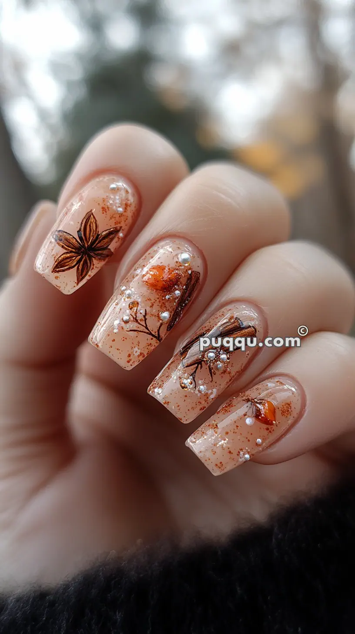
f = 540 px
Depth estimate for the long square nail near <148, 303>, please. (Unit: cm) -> The camera sees the long square nail near <148, 303> at a depth of 9.5 cm.
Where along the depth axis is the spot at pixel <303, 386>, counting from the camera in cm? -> The spot at pixel <303, 386> lies at roughly 9.3 cm from the camera.
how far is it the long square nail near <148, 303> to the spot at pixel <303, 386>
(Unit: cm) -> The spot at pixel <303, 386> lies at a distance from the long square nail near <148, 303> of about 3.0 cm.
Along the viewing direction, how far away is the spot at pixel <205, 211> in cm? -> From the lens, the spot at pixel <205, 211> is about 9.9 cm away.
